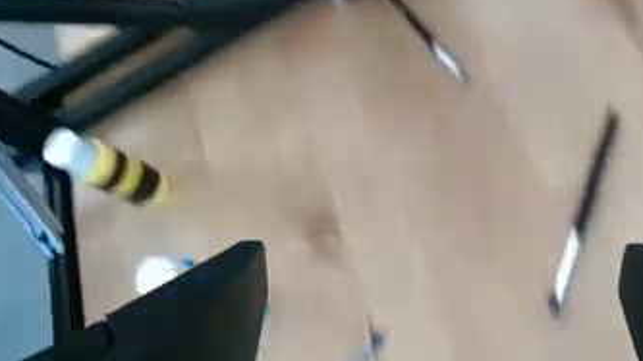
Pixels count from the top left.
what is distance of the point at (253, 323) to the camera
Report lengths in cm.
Its depth is about 10.2 cm.
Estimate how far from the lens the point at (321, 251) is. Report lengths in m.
0.453 m.
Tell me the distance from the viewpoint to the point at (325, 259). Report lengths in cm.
Close to 45.0 cm.
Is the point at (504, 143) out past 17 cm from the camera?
Yes
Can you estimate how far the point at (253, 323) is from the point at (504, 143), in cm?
~34.5 cm
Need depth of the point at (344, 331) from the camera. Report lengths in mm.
Roughly 425 mm.
